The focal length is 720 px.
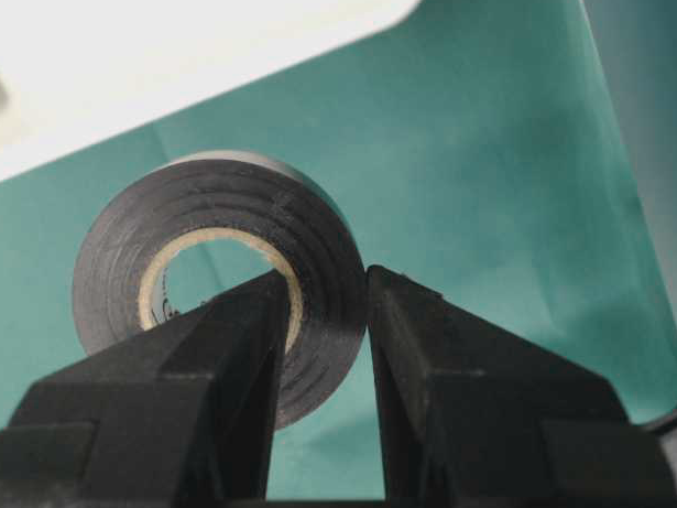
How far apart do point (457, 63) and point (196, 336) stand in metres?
0.27

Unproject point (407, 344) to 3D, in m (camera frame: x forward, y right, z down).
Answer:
(0.104, 0.010, 0.013)

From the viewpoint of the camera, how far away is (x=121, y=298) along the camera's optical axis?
0.15 m

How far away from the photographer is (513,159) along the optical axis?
0.35 m

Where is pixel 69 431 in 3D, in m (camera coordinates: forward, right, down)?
(0.078, -0.030, 0.019)

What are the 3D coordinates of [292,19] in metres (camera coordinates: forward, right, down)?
(0.307, -0.020, -0.101)

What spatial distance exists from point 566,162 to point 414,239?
0.08 meters

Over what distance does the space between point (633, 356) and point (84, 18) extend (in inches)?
12.50

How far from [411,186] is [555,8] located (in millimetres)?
106

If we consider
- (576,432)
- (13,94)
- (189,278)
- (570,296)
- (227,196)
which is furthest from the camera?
(570,296)

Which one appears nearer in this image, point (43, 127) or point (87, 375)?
point (87, 375)

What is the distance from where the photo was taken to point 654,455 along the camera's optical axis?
7.6 cm

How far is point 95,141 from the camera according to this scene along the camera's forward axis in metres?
0.30

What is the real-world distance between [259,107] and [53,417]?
0.833 ft

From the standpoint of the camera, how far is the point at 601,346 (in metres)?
0.38

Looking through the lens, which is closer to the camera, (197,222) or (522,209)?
(197,222)

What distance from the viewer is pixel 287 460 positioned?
14.37 inches

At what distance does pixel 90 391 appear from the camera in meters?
0.08

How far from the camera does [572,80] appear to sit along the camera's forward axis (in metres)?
0.34

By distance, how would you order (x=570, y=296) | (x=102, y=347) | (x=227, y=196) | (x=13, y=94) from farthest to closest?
1. (x=570, y=296)
2. (x=13, y=94)
3. (x=227, y=196)
4. (x=102, y=347)

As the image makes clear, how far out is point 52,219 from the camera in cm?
30.8

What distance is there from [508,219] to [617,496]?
0.29 meters

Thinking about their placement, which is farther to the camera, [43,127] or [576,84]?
[576,84]
